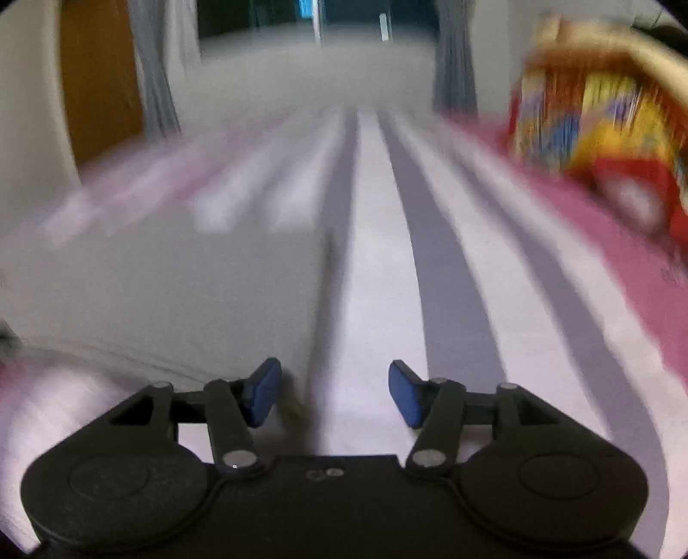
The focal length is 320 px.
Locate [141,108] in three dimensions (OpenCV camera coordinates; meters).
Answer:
(-1.316, -1.252, 1.600)

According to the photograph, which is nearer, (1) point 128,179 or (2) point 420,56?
(1) point 128,179

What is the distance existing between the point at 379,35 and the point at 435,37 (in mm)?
345

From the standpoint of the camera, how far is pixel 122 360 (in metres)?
0.166

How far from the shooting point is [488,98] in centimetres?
155.2

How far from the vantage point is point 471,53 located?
1.392 metres

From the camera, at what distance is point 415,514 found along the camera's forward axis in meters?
0.042

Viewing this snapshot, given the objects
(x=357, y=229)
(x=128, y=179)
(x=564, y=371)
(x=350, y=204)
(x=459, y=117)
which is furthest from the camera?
(x=459, y=117)

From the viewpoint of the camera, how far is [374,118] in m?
0.910

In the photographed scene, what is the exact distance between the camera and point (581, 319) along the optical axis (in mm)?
188

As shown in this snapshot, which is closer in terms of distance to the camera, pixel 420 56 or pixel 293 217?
pixel 293 217

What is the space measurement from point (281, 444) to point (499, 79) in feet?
7.232

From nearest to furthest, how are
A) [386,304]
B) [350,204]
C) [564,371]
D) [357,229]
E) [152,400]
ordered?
[152,400]
[564,371]
[386,304]
[357,229]
[350,204]

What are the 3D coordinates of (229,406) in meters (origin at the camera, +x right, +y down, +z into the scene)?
(-0.029, 0.031, 0.079)

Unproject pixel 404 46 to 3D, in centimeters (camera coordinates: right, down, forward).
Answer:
(41.6, -148.5, 146.7)

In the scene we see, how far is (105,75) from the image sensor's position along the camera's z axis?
1.386 meters

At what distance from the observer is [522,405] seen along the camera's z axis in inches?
3.07

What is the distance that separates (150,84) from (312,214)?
198.6 centimetres

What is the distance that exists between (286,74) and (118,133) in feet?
4.210

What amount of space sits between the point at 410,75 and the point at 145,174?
5.470ft

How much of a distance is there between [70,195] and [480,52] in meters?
2.164

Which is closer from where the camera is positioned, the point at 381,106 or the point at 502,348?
the point at 502,348

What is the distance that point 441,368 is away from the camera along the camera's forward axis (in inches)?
6.88
